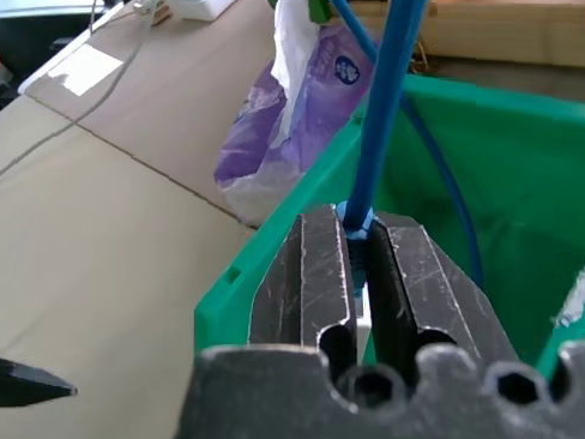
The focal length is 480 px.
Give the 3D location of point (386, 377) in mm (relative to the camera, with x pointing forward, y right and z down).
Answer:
(55, 11, 18)

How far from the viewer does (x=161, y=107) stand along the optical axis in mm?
459

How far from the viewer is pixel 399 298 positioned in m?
0.070

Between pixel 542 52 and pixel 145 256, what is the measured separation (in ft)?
0.929

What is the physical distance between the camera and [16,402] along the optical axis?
0.232 meters

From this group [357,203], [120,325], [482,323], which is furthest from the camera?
[120,325]

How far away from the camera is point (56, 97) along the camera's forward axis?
0.578 m

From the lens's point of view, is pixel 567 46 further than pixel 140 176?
No

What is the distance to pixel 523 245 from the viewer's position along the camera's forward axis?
0.213 meters

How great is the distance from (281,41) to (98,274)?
205 mm

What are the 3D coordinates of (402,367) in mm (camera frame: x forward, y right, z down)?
(66, 16, 21)

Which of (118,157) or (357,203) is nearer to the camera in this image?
(357,203)

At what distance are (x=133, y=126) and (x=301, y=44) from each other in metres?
0.248

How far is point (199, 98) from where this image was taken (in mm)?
441

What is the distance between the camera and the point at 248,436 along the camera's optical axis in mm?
45

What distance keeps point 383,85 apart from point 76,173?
16.73 inches

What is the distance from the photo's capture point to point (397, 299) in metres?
0.071
